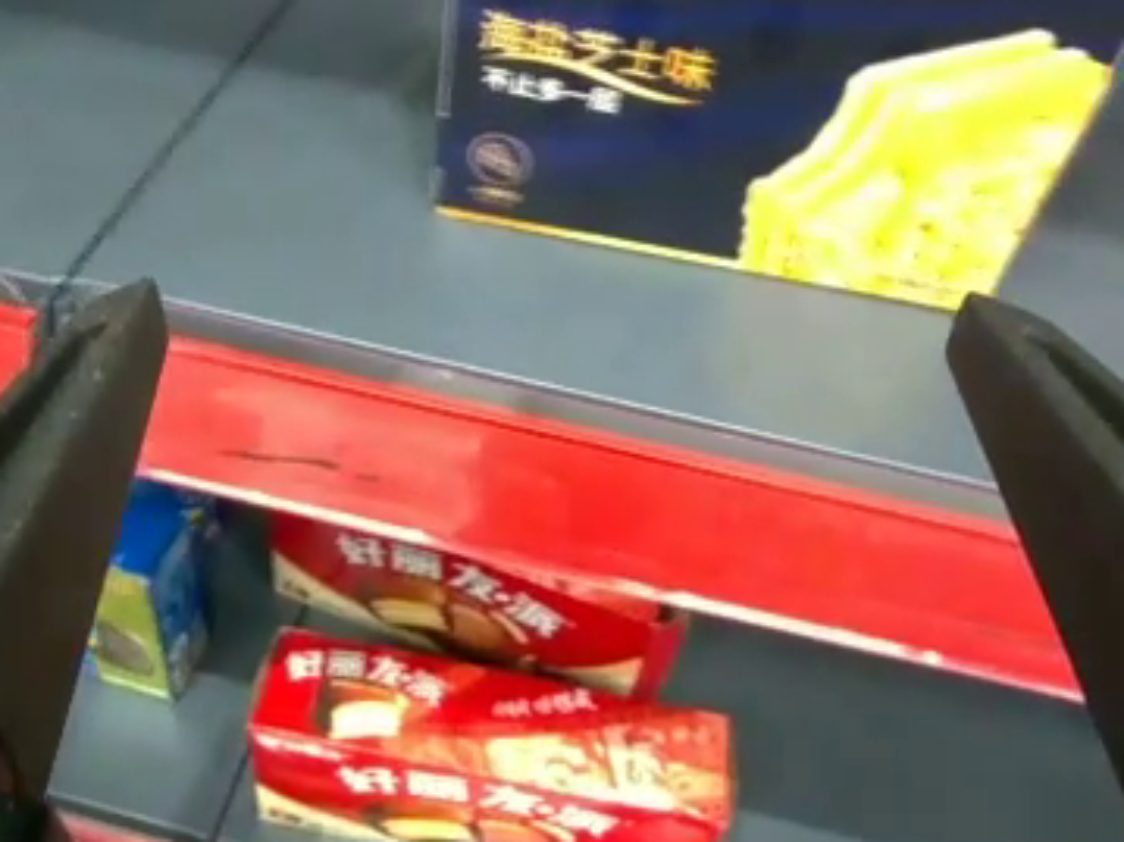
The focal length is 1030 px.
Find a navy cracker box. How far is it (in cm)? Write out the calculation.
Position in the image: (787, 51)
Edges: (448, 10), (1090, 117)
Apparent size = √((1090 − 448)² + (117 − 10)²) = 651 px
Physical size ≈ 17.0 cm
Distance = focal length × physical size / apparent size = 1030 × 17.0 / 651 = 26.9 cm
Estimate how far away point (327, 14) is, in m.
0.389
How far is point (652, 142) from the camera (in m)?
0.290
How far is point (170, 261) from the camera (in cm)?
28.3
